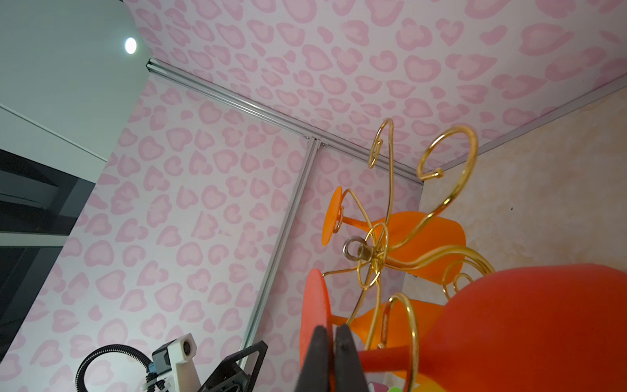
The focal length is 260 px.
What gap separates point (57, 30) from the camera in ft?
5.330

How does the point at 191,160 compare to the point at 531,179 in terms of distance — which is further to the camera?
the point at 191,160

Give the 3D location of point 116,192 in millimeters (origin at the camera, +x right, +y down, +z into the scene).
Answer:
(-566, -11, 795)

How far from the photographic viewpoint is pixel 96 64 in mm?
1933

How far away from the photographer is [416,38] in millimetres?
460

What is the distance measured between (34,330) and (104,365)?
18.9 cm

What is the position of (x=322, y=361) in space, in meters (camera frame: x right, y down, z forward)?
(0.003, 0.044, 0.076)

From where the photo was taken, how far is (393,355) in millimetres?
102

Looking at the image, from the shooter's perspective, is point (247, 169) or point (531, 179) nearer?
point (531, 179)

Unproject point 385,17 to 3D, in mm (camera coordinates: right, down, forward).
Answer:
(127, -291, 449)

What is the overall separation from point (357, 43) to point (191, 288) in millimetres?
739

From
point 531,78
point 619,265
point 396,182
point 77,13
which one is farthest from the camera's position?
point 77,13

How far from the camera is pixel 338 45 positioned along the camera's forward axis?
543 millimetres

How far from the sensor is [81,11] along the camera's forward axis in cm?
170.4

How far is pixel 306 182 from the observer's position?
865 mm

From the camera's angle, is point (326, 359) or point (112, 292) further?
point (112, 292)

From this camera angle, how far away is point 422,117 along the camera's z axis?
64.2cm

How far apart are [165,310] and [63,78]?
72.46 inches

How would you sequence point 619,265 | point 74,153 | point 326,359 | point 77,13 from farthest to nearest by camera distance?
point 74,153, point 77,13, point 619,265, point 326,359

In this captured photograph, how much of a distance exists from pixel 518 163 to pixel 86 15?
2.439 meters

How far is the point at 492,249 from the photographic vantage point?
0.506 m

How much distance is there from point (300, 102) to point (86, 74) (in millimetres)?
1962

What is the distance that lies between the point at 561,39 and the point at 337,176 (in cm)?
62.6
